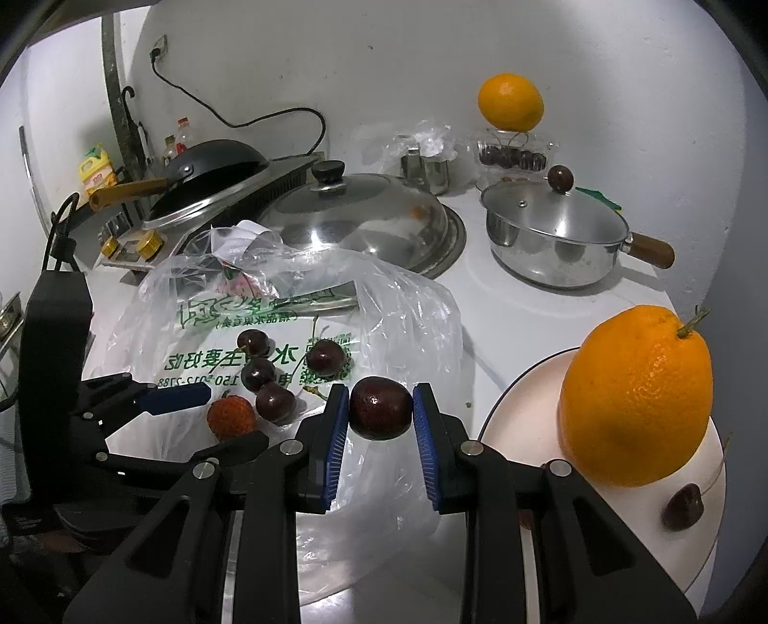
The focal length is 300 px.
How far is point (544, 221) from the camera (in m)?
0.244
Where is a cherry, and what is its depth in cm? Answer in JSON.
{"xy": [380, 408], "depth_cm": 11.0}
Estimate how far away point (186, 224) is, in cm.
32.9
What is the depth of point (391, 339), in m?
0.172
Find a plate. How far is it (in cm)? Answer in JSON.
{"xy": [528, 399], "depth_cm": 15.3}
